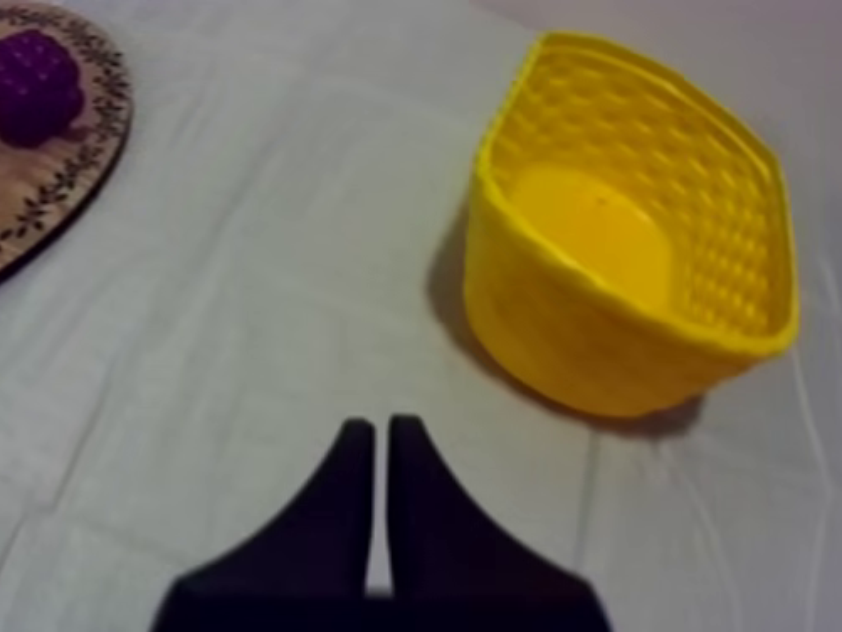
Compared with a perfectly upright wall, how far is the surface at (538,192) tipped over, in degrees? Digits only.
82
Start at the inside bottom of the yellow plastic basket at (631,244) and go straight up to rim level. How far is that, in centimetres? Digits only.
9.9
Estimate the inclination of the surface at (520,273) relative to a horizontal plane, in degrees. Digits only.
79
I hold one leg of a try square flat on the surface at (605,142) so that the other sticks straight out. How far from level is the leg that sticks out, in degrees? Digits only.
9
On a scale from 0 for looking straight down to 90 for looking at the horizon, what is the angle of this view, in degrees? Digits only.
37
